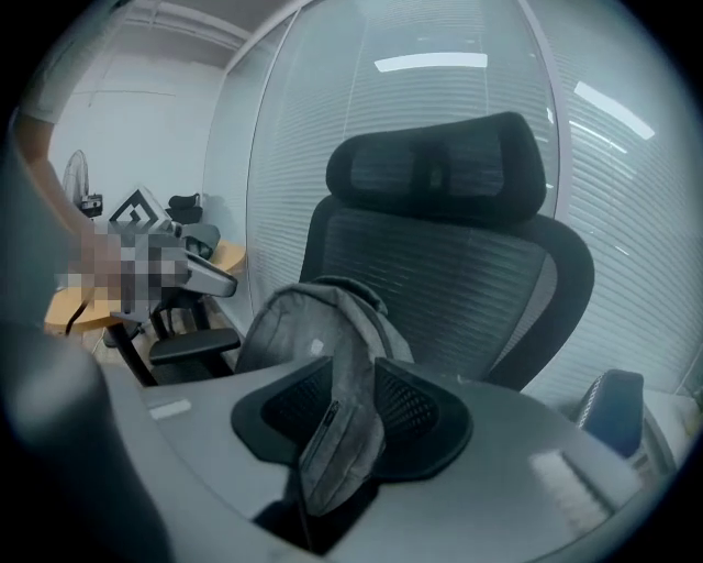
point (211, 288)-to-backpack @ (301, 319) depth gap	103 millimetres.
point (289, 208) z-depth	552 millimetres.
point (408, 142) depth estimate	239 millimetres.
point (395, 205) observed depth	287 millimetres.
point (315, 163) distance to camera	459 millimetres.
